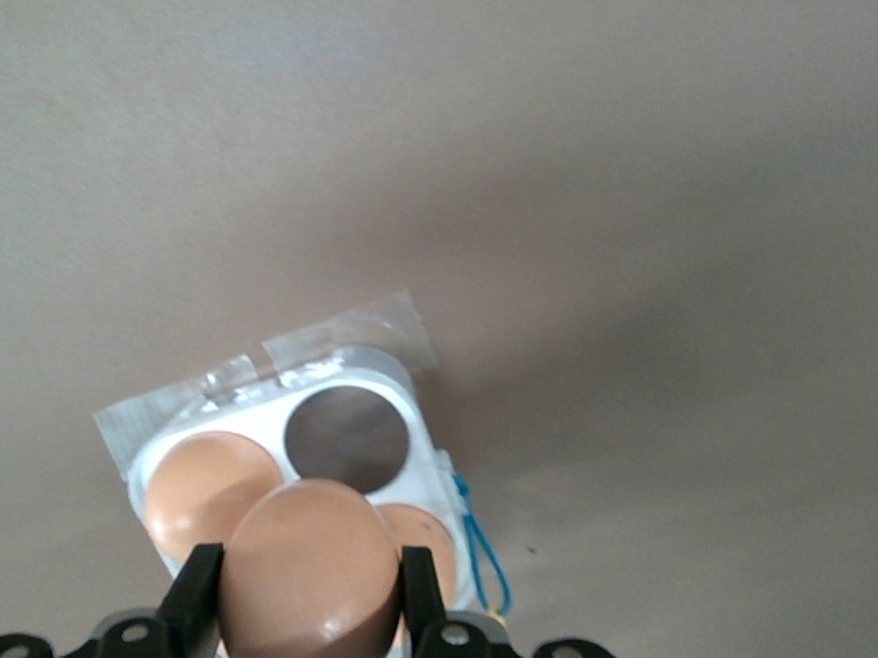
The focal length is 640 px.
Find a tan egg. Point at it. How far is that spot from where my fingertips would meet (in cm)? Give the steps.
Where the fingertips would meet: pixel (315, 581), depth ≈ 16.4 cm
Tan egg: pixel (212, 478), depth ≈ 20.3 cm
Forward = object depth − fingertip depth = 20.3 − 16.4 = 3.9 cm
Right of the fingertips ≈ -3.5 cm
Down from the fingertips ≈ -1.9 cm
Distance = √(forward² + right² + down²) = √(3.9² + (-3.5)² + (-1.9)²) = 5.6 cm
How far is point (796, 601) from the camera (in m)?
0.253
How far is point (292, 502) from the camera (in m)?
0.157
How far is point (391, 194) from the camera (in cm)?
21.6
